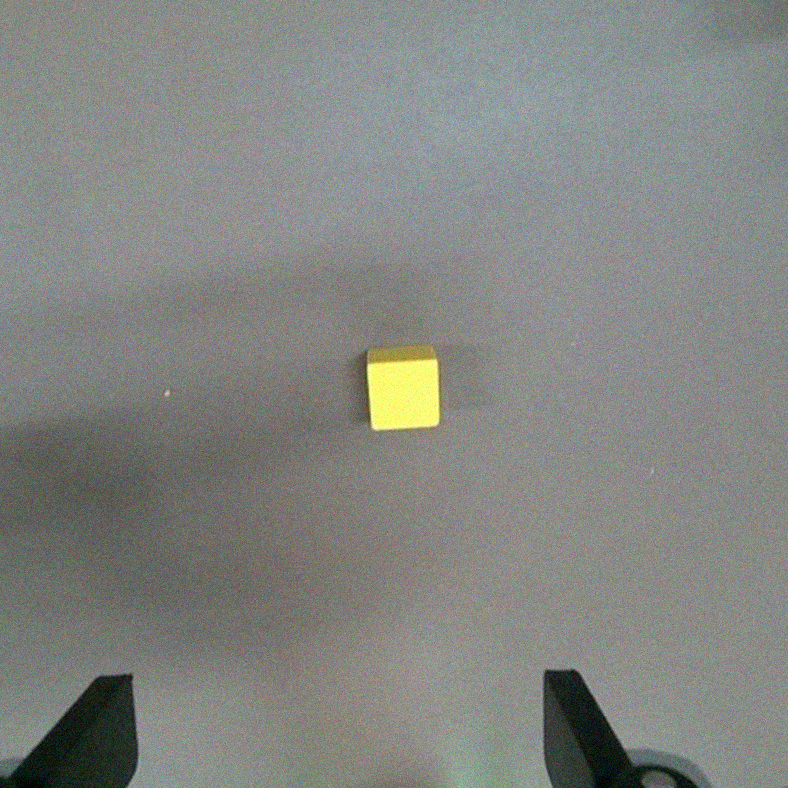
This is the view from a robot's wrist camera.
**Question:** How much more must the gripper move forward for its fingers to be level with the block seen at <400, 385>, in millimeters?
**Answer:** 334mm along the approach axis.

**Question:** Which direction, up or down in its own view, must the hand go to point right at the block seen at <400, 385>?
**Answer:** Go up.

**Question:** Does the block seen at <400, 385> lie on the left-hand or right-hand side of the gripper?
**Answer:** Right, as far as I can tell.

